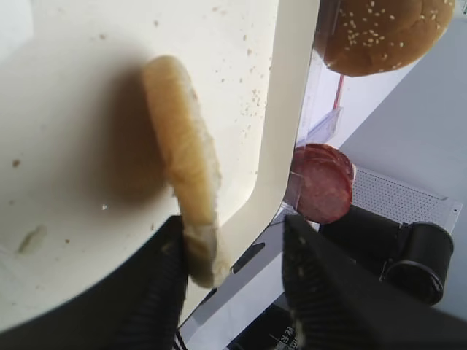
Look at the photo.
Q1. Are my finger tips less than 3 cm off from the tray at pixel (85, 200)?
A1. Nope

